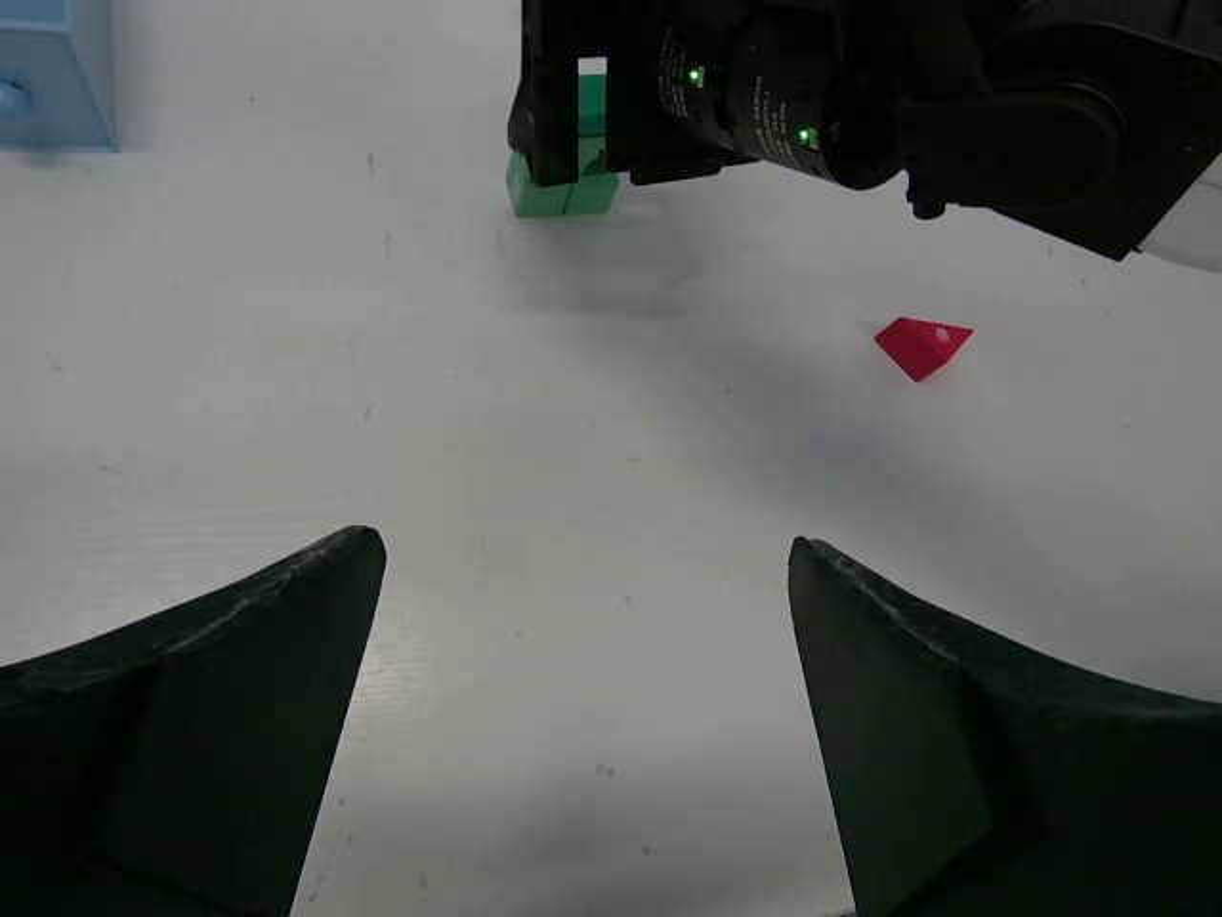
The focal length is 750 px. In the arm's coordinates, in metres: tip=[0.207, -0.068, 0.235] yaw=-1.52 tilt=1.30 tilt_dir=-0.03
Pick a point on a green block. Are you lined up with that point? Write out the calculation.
Green block: pixel (531, 201)
Where the gripper would land, going straight down: (455, 683)
Error right in the image ≈ 0.018 m
Error up in the image ≈ 0.273 m
Image right, in the arm's axes = (cos(yaw), sin(yaw)) = (cos(-1.52), sin(-1.52)) = (0.051, -0.999)
Image up, in the arm's axes = (-sin(yaw), cos(yaw)) = (0.999, 0.051)
Move = error right × image right + error up × image up = 0.018 × (0.051, -0.999) + 0.273 × (0.999, 0.051) = (0.274, -0.004) m
New position = tip + move = (0.207, -0.068) + (0.274, -0.004) = (0.481, -0.072) m
Length of the move = √(0.274² + (-0.004)²) = 0.274 m
Lined up (within 0.02 m)? 0.274 ≥ 0.02, so no
